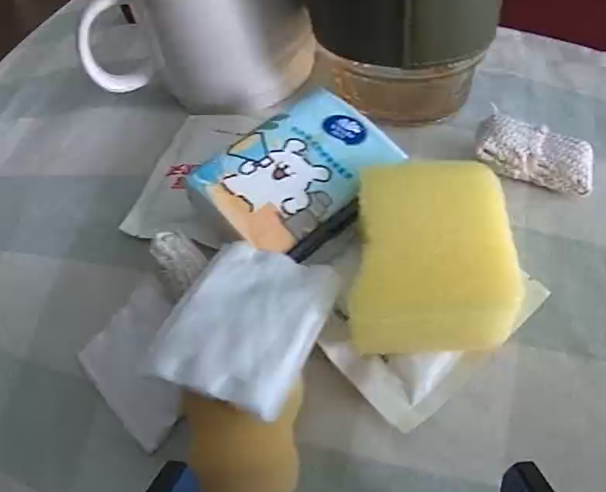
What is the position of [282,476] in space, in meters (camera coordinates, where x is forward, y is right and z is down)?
(0.126, -0.007, 0.066)

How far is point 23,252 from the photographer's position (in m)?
0.230

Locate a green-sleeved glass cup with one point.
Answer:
[402, 1]

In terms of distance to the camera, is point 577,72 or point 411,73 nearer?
point 411,73

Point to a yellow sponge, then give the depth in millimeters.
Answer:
(437,256), 146 millimeters

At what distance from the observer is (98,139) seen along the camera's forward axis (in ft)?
0.870

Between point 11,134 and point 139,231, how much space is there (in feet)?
0.605

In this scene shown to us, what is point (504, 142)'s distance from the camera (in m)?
0.184

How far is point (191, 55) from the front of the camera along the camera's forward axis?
0.704 ft

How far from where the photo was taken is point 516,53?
0.250 meters

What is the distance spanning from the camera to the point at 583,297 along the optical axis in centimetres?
16.5

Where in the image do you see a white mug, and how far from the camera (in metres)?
(216, 16), 0.196 metres

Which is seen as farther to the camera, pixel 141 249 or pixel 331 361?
pixel 141 249

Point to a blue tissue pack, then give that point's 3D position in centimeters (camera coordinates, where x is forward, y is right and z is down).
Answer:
(286, 171), at (18.1, -0.7, -2.9)

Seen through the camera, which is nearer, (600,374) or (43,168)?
(600,374)

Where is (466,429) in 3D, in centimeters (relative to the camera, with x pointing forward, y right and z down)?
(14.6, 5.6, 6.2)

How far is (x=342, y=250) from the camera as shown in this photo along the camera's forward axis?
0.182 meters

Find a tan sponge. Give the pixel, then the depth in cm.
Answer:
(247, 458), 12.5 cm

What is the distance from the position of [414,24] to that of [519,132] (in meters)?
0.065

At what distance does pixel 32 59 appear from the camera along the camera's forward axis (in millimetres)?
361

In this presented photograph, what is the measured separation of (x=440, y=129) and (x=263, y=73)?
0.299 feet

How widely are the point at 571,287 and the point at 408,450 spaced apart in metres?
0.093

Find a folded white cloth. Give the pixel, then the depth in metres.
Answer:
(243, 338), 0.137 metres
